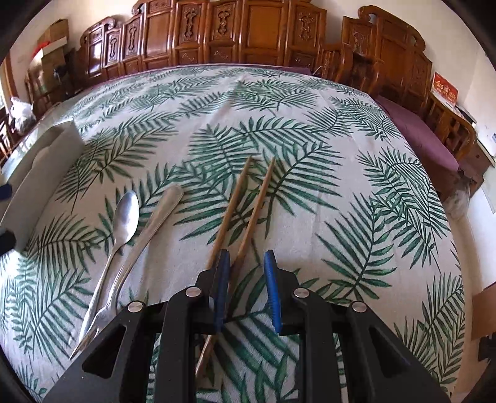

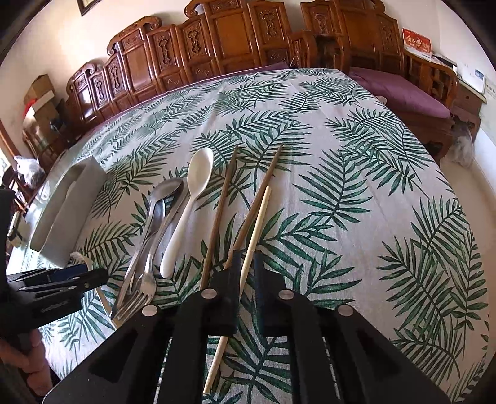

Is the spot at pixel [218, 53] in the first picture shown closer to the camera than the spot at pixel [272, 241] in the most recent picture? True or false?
False.
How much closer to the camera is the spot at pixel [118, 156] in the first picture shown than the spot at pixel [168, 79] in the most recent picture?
80.5 cm.
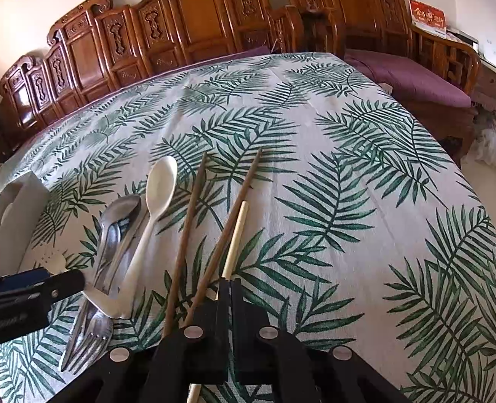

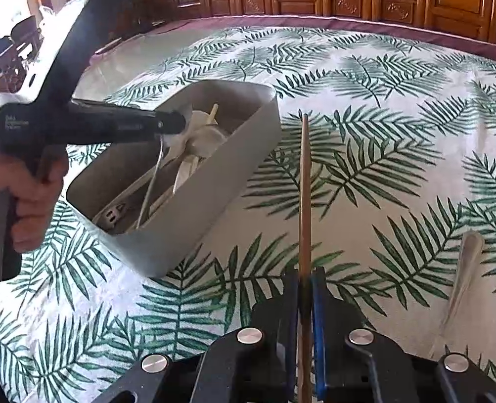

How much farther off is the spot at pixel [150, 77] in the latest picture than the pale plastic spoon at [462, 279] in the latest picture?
38.8 cm.
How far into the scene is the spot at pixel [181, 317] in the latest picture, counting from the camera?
19.8 cm.
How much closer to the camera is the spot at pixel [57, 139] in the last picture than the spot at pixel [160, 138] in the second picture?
17.1 cm.
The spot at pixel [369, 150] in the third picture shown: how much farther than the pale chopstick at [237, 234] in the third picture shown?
4.7 cm.
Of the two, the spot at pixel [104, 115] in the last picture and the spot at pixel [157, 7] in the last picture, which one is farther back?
The spot at pixel [157, 7] in the last picture.
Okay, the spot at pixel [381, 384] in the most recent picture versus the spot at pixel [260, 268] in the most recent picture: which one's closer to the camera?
The spot at pixel [381, 384] in the most recent picture.
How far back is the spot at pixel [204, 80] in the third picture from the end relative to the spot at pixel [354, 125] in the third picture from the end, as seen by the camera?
71.3 cm.
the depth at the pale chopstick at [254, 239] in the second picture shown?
15.9 cm.
